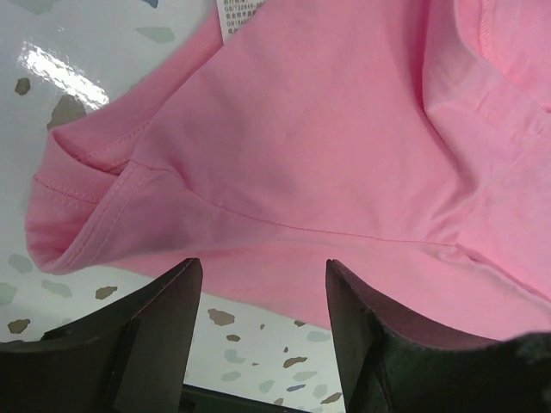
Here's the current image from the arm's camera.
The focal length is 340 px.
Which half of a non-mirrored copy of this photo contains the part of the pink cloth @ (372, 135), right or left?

right

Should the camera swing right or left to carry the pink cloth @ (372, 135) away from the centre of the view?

left

